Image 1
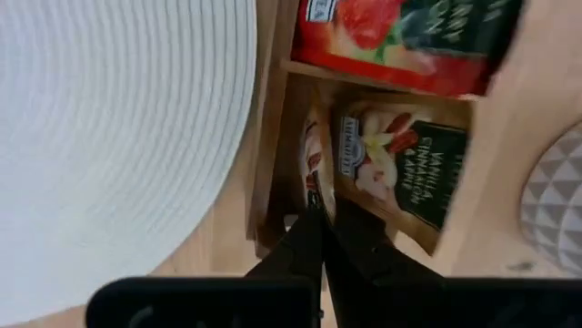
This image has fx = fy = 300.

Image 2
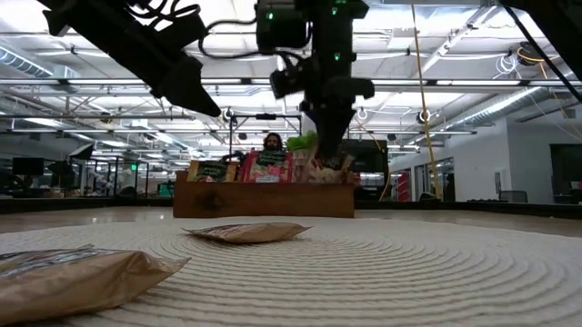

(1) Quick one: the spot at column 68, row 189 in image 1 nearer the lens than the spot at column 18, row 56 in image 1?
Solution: no
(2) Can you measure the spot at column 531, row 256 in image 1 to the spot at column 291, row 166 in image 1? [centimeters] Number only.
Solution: 24.1
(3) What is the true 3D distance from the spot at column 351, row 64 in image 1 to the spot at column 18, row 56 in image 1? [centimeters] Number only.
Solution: 15.7
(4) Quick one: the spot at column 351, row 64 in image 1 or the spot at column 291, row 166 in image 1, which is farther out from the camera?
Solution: spot at column 291, row 166 in image 1
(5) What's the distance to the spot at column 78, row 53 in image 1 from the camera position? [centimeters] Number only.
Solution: 14.2
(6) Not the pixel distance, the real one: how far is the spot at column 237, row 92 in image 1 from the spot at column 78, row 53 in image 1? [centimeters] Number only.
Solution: 7.8
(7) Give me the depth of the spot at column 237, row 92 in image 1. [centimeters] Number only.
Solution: 16.2
